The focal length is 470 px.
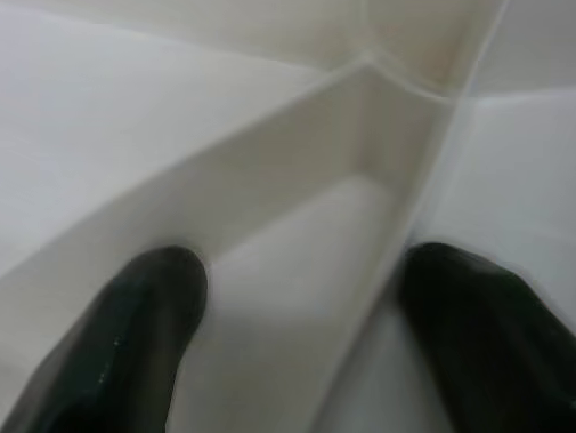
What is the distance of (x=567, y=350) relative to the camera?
63mm

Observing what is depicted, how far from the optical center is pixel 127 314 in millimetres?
66

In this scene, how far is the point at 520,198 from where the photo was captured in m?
0.101

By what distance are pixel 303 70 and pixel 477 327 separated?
0.074m

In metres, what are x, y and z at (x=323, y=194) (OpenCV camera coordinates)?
(0.008, -0.005, 0.109)

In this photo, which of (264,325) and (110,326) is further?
(264,325)

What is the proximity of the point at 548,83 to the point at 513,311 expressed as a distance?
62 millimetres

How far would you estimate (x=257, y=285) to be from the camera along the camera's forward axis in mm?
104

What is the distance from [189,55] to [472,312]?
0.343 feet

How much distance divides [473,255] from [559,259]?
0.95 inches

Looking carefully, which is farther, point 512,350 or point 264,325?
point 264,325

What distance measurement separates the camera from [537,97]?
0.106 meters

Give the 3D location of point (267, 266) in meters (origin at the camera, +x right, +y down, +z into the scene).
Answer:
(-0.005, 0.011, 0.105)

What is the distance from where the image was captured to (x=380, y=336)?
3.59 inches

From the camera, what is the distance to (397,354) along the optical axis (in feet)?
0.292

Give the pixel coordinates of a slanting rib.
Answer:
[270,122]

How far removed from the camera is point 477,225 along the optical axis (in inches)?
3.93

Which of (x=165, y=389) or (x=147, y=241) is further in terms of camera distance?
(x=147, y=241)
